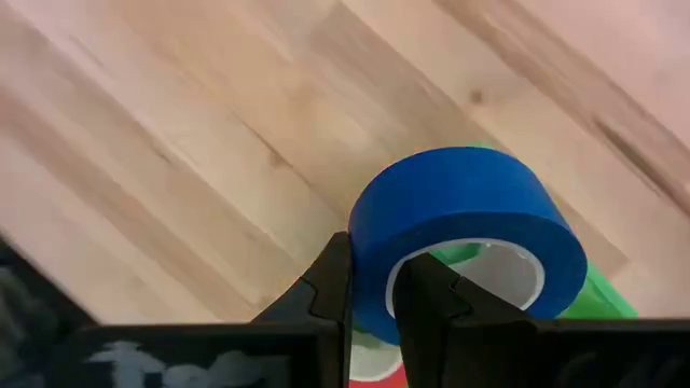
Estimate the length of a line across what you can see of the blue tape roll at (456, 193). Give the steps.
Actual size ≈ 5.2 cm
Edges: (354, 256), (564, 221)
Size in pixels = √((564 − 354)² + (256 − 221)²) = 213 px
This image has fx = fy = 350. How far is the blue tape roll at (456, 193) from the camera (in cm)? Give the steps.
Distance from the camera = focal length × actual size / size in pixels = 350 × 5.2 / 213 = 8.5 cm
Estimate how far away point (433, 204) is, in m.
0.08
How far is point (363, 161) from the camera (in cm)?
19.6
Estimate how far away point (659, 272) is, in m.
0.18
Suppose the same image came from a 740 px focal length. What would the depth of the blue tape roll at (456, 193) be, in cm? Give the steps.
Distance from the camera = focal length × actual size / size in pixels = 740 × 5.2 / 213 = 18.1 cm
